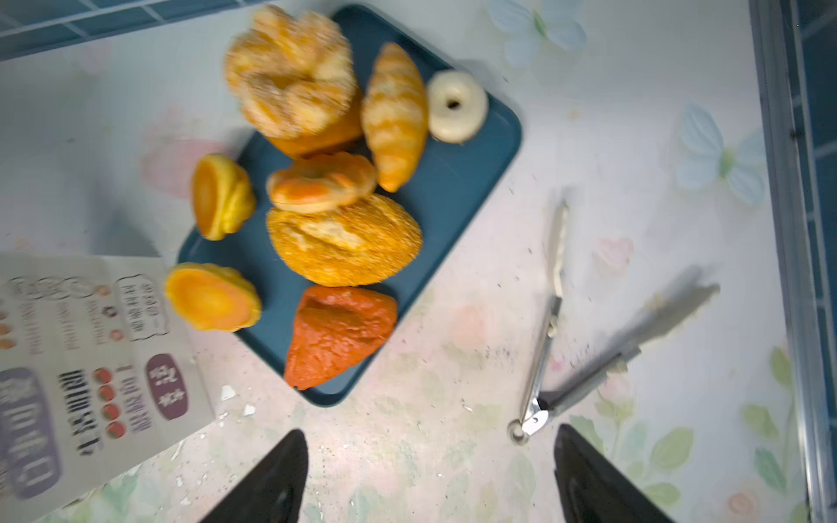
Give a pixel on the tray, and its distance along the optical axis in mm.
Answer:
(457,189), 335 millimetres
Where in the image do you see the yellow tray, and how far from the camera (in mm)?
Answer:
not in this picture
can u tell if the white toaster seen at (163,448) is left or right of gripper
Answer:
not in frame
